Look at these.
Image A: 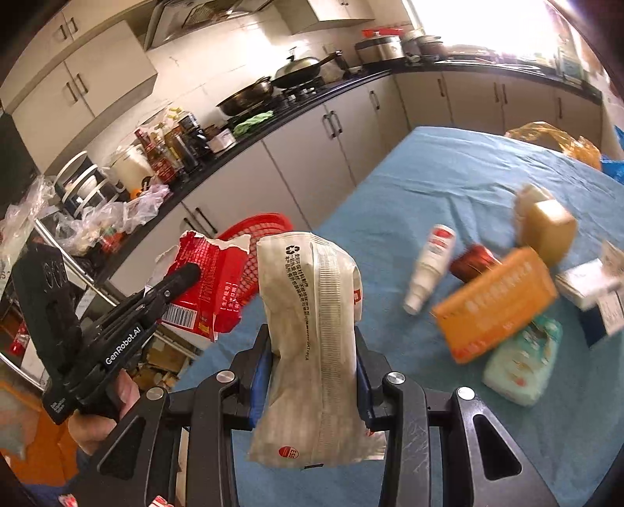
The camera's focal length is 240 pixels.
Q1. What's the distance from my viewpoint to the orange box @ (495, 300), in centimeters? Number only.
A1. 13.5

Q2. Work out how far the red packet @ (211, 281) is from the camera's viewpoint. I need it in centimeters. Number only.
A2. 18.6

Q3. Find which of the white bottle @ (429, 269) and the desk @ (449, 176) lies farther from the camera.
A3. desk

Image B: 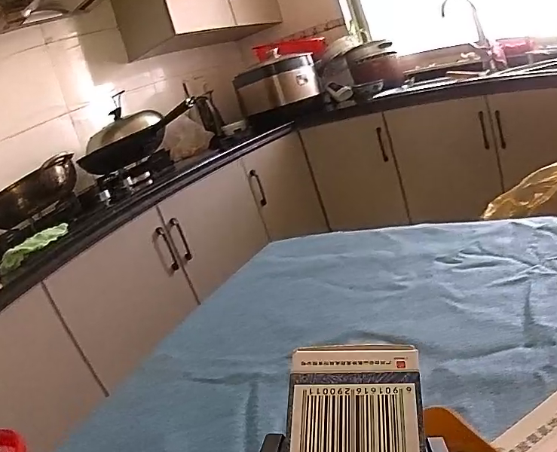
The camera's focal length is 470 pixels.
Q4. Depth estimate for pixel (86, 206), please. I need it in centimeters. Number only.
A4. 125.7

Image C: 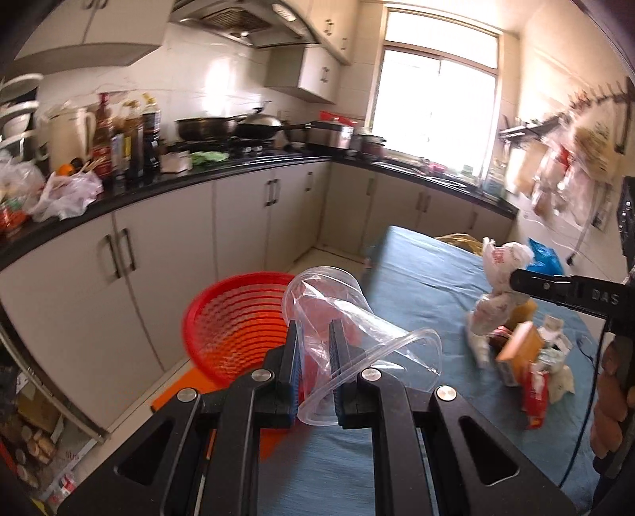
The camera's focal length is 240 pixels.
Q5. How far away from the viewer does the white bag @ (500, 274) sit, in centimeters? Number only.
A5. 16.9

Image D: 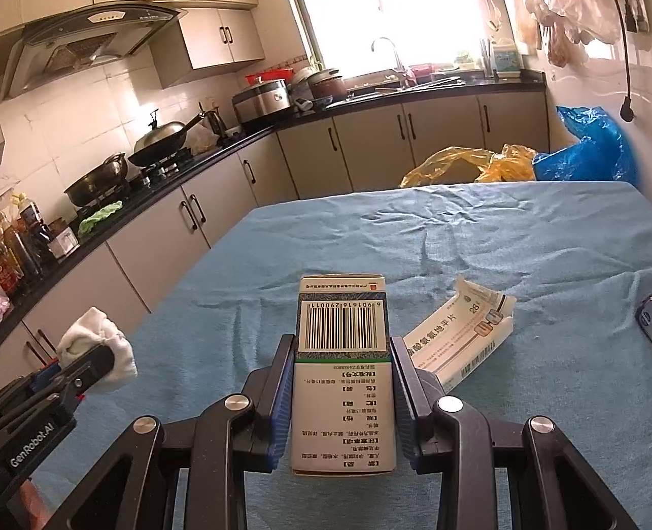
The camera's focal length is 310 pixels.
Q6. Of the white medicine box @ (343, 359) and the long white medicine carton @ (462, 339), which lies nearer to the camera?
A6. white medicine box

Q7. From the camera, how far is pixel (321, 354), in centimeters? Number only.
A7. 10.9

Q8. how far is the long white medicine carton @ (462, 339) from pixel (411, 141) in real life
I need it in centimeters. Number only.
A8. 139.3

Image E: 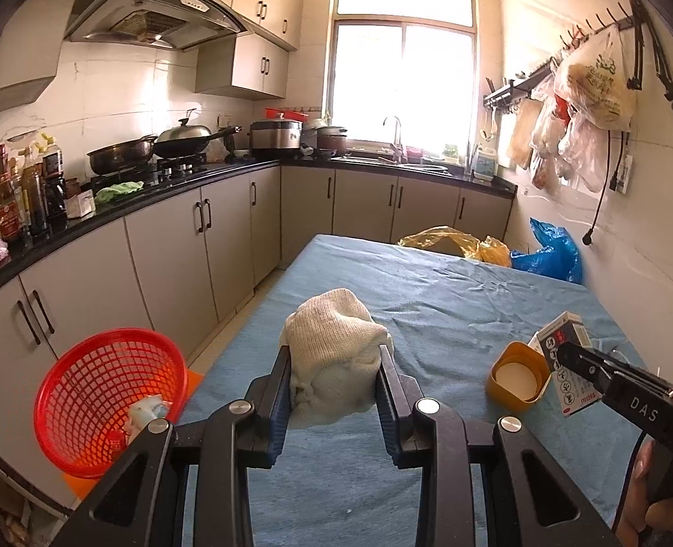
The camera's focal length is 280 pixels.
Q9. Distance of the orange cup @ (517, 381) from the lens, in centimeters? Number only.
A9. 23.6

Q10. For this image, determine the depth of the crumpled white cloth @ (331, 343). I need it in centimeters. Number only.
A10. 9.8

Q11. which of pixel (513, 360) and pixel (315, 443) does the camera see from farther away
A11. pixel (513, 360)

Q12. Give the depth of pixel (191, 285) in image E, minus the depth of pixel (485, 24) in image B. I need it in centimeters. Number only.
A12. -70.7

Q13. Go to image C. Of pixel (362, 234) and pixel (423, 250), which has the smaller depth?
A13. pixel (423, 250)

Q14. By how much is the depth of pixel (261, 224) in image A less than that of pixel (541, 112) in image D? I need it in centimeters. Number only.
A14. 61.2

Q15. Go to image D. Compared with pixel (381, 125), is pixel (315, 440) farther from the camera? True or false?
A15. false

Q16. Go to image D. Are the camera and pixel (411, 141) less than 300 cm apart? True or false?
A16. true

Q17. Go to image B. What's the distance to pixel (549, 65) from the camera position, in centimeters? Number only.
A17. 140.4

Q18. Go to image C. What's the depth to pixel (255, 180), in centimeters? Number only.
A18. 97.8

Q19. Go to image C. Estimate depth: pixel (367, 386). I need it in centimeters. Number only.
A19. 7.2

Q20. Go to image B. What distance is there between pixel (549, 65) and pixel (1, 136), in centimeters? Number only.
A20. 189.6

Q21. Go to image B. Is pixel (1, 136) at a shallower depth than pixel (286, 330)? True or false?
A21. false

